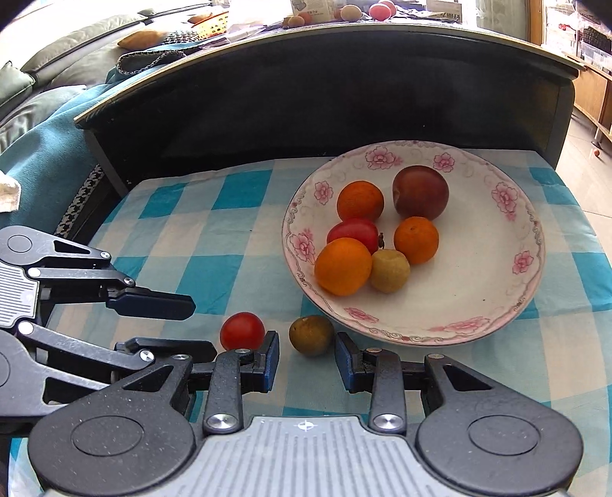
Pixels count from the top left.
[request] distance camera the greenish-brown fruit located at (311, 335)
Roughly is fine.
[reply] 157 millimeters
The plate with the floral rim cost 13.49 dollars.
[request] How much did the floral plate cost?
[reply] The floral plate cost 13.49 dollars.
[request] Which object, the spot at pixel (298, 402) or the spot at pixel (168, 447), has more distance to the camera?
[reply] The spot at pixel (298, 402)
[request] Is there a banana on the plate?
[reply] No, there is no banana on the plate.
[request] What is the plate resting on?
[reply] A checkered tablecloth
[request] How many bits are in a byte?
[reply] Eight bits
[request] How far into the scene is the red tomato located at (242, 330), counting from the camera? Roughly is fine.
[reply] 150 millimeters
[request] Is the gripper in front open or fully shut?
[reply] Open
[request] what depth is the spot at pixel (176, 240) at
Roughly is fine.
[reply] 260 millimeters
